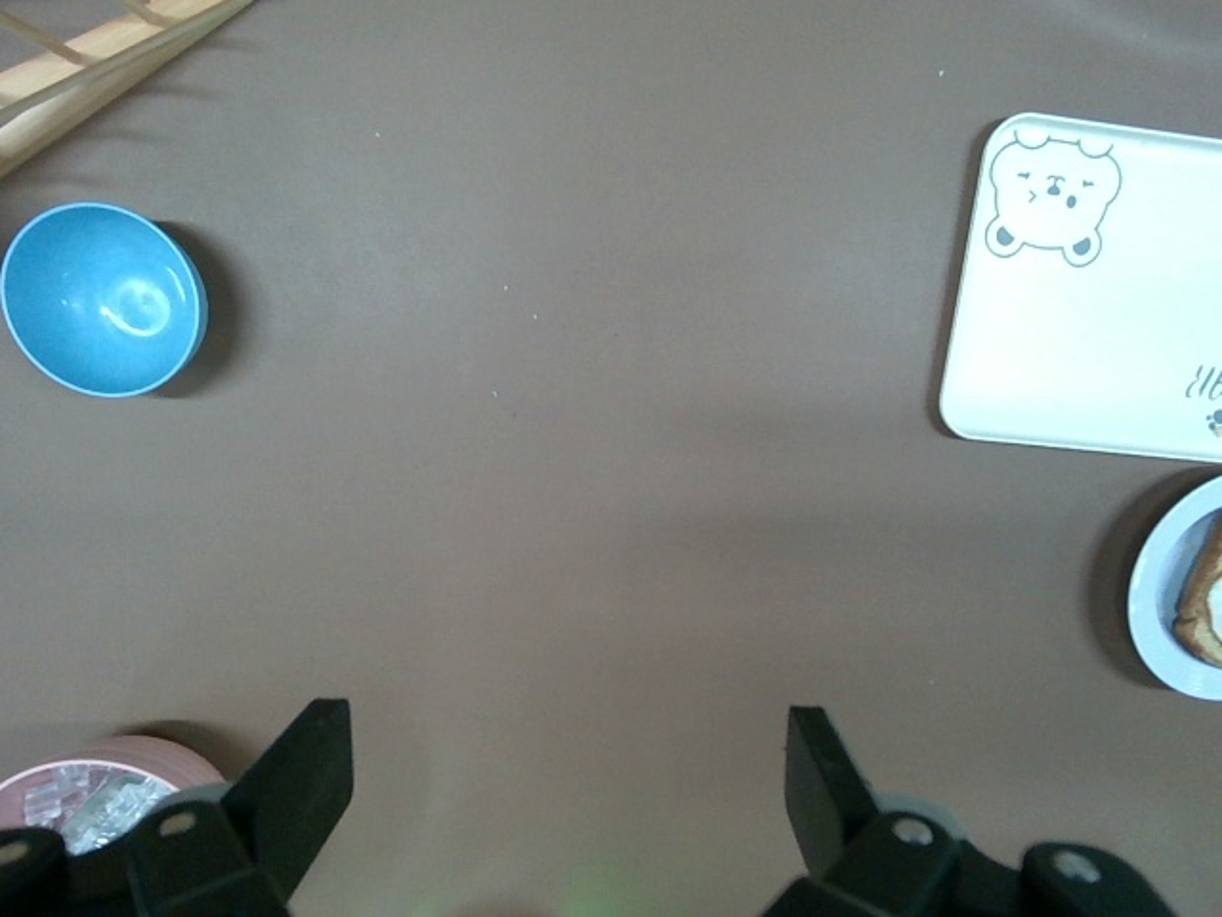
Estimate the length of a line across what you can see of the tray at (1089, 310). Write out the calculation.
Actual size ~ 26.9 cm
Edge pixels: (1079, 447), (1109, 125)
Size in the image = sqrt((1109 - 1079)**2 + (447 - 125)**2) = 323 px
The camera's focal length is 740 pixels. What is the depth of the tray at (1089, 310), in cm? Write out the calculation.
Depth = focal length * actual size / size in the image = 740 * 26.9 / 323 = 61.6 cm
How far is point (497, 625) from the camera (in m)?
0.64
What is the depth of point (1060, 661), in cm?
69.7
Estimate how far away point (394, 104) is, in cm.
56.1
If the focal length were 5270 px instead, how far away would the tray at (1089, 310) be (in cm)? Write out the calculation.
Depth = focal length * actual size / size in the image = 5270 * 26.9 / 323 = 438.9 cm
